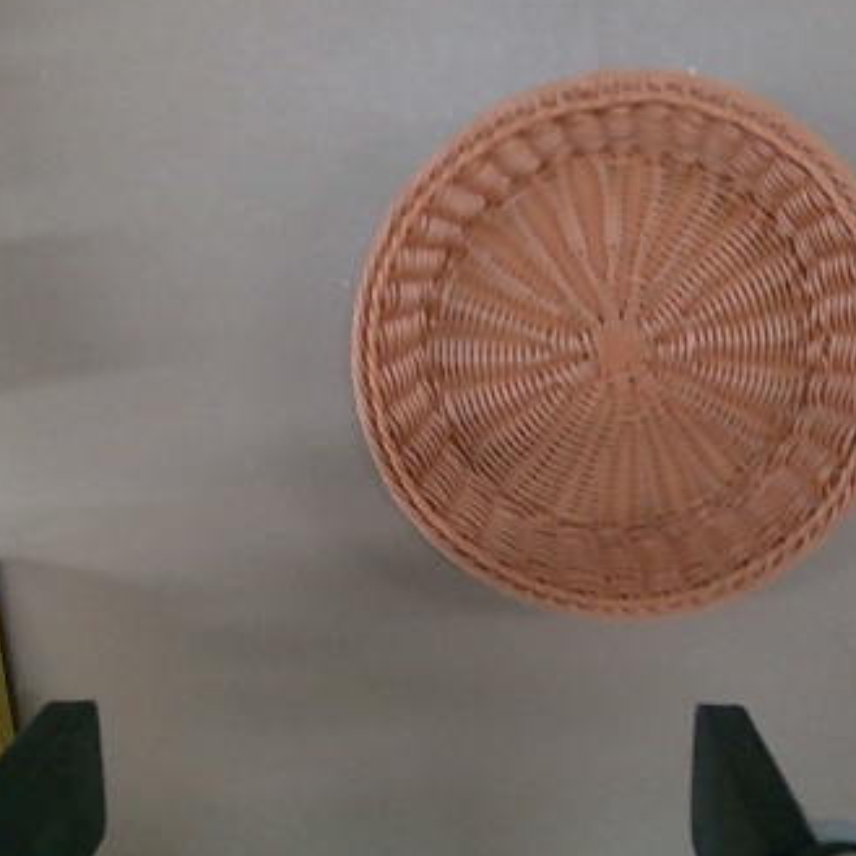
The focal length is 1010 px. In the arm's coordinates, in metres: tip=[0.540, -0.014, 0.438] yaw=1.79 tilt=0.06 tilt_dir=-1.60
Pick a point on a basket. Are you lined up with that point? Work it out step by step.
Basket: pixel (633, 318)
Going straight down, the gripper lands at: (495, 374)
Error right in the picture: about 0.078 m
Error up in the picture: about 0.032 m
Picture right, in the arm's axes = (cos(yaw), sin(yaw)) = (cos(1.79), sin(1.79)) = (-0.217, 0.976)
Picture up, in the arm's axes = (-sin(yaw), cos(yaw)) = (-0.976, -0.217)
Move = error right * picture right + error up * picture up = 0.078 * (-0.217, 0.976) + 0.032 * (-0.976, -0.217) = (-0.048, 0.069) m
Target = tip + move = (0.540, -0.014) + (-0.048, 0.069) = (0.492, 0.055) m
Distance to move = sqrt((-0.048)^2 + 0.069^2) = 0.084 m
Lined up (within 0.02 m)? 0.084 >= 0.02, so no
